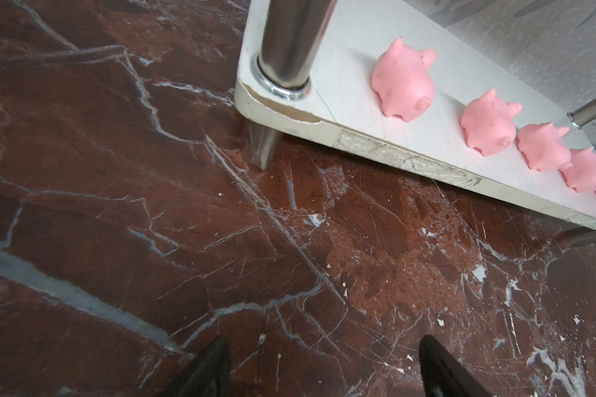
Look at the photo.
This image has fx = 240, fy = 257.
If the left and right halves of the photo were swapped, would the pale pink pig-shaped toy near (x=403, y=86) end up in the right half? -> no
For someone behind the camera facing the same way, is the pale pink pig-shaped toy on their right-hand side? -> yes
